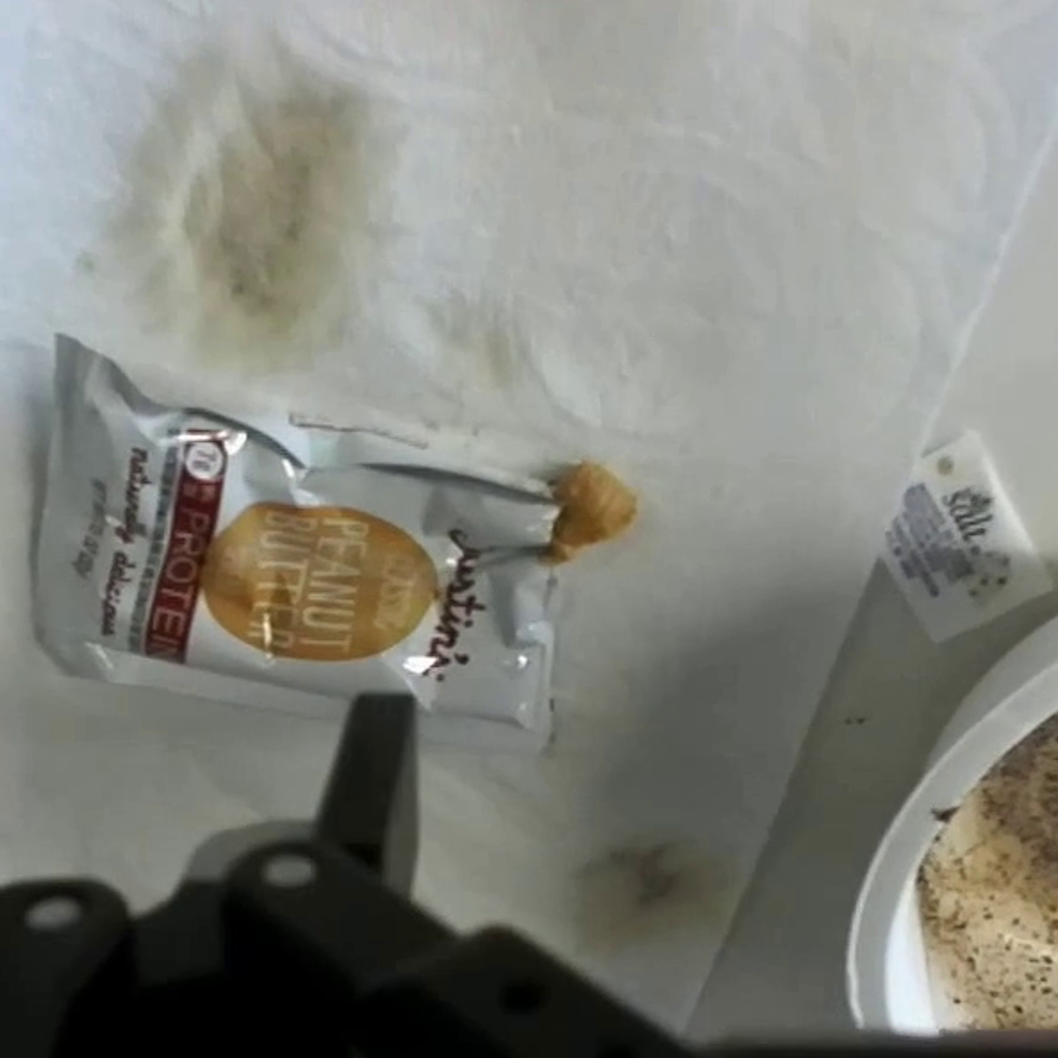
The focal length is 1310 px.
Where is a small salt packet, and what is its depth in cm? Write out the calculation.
Pixel: (962, 543)
Endpoints: (887, 572), (1015, 508)
Size in pixels = sqrt((1015 - 887)^2 + (572 - 508)^2) = 143 px
Real size ≈ 2.6 cm
Distance from the camera = focal length * real size / size in pixels = 1310 * 2.6 / 143 = 23.8 cm
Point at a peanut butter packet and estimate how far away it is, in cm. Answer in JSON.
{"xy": [314, 587], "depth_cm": 25.3}
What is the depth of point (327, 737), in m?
0.276
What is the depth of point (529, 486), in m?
0.246
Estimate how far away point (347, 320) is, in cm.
23.1
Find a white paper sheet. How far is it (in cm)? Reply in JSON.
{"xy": [689, 241], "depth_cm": 22.6}
